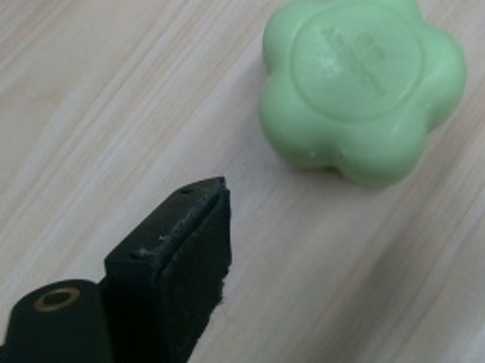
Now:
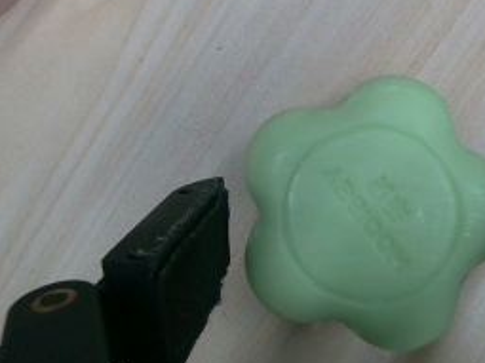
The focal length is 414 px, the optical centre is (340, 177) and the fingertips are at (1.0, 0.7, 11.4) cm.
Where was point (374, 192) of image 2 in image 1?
[358, 43]
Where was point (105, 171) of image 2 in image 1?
[150, 81]
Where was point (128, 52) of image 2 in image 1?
out of view
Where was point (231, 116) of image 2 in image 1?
[253, 39]
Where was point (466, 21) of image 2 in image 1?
out of view
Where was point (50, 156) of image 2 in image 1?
[108, 70]
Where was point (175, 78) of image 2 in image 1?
[212, 13]
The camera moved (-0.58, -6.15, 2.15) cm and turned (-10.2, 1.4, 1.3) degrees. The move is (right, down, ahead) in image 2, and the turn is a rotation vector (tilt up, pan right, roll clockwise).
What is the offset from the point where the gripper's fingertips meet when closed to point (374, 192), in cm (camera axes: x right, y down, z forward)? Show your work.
Match in image 1: (358, 43)
Lens distortion: small
With the camera's turn undone = (358, 43) rotated by (10.2, -1.4, -1.3) degrees = (345, -45)
Disparity in y = -45 − 192 = -237 px
Pixels from centre = -45 − 177 = -222 px
Depth = (focal length × move down − pixels from centre × move ahead) ÷ disparity = (414 × (-6.15) − (-222) × 2.15) ÷ (-237) = (-2546.1 − (-477.3)) ÷ (-237) = -2068.8 ÷ (-237) = 8.7 cm
Right of the camera = (x − centre x) × depth ÷ focal length = (374 − 340) × 8.7 ÷ 414 = 0.7 cm
Down from the camera = (y − centre y) × depth ÷ focal length = (192 − 177) × 8.7 ÷ 414 = 0.3 cm
Offset = (right, down, depth) − fingertips = (0.7, 0.3, 8.7) − (1.0, 0.7, 11.4) = (-0.3, -0.4, -2.7) cm
Is that point where the fingertips would close? maybe
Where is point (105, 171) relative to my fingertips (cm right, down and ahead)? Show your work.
Match in image 1: (150, 81)
Lens distortion: small
With the camera's turn undone = (150, 81) rotated by (10.2, -1.4, -1.3) degrees = (123, 2)
Disparity in y = 2 − 171 = -169 px
Pixels from centre = 2 − 177 = -175 px
Depth = (focal length × move down − pixels from centre × move ahead) ÷ disparity = (414 × (-6.15) − (-175) × 2.15) ÷ (-169) = (-2546.1 − (-376.25)) ÷ (-169) = -2169.85 ÷ (-169) = 12.8 cm
Right of the camera = (x − centre x) × depth ÷ focal length = (105 − 340) × 12.8 ÷ 414 = -7.3 cm
Down from the camera = (y − centre y) × depth ÷ focal length = (171 − 177) × 12.8 ÷ 414 = -0.2 cm
Offset = (right, down, depth) − fingertips = (-7.3, -0.2, 12.8) − (1.0, 0.7, 11.4) = (-8.3, -0.9, 1.4) cm
Is that point where the fingertips would close? no
